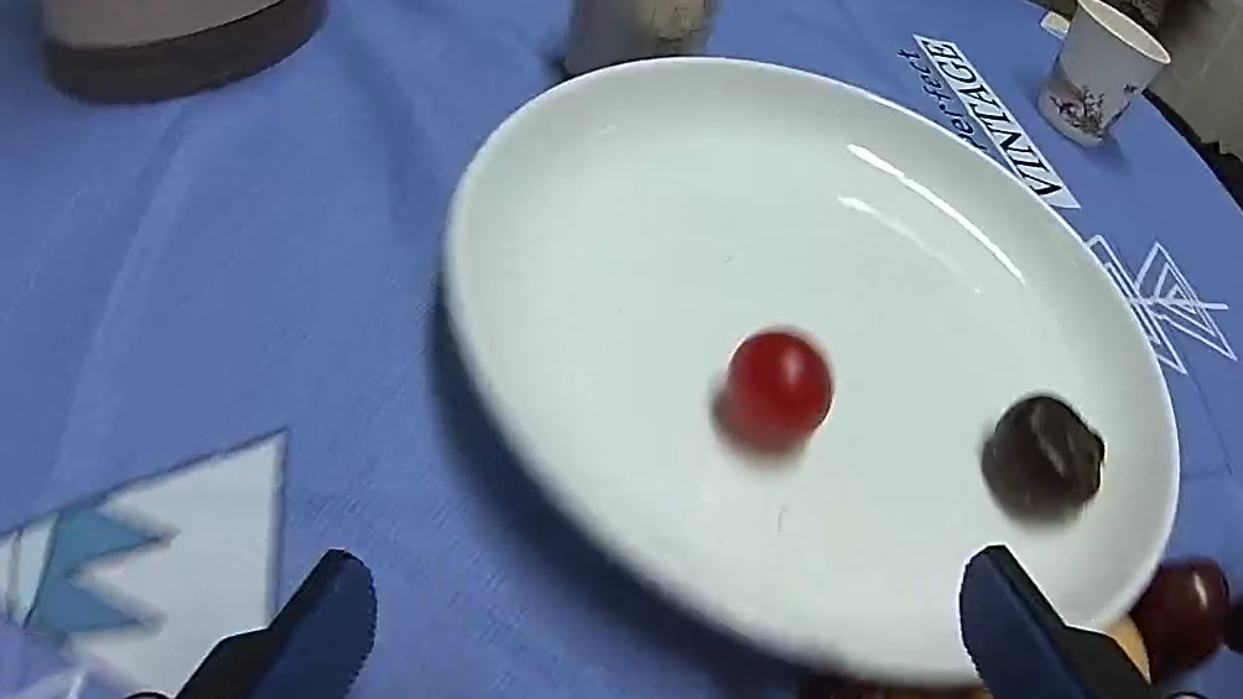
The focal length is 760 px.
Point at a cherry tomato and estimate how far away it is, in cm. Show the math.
Location: (779, 376)
Edge pixels: (762, 450), (794, 332)
Size in pixels = √((794 - 762)² + (450 - 332)²) = 122 px
True size ≈ 3.4 cm
Depth = focal length × true size / size in pixels = 760 × 3.4 / 122 = 21.2 cm
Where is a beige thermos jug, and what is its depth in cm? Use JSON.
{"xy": [167, 1], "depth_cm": 24.3}
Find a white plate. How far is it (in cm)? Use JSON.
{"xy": [655, 214], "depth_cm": 27.2}
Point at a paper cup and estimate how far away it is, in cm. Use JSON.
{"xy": [1109, 58], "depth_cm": 39.2}
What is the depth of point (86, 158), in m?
0.24
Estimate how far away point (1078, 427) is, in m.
0.22
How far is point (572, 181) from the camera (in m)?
0.26
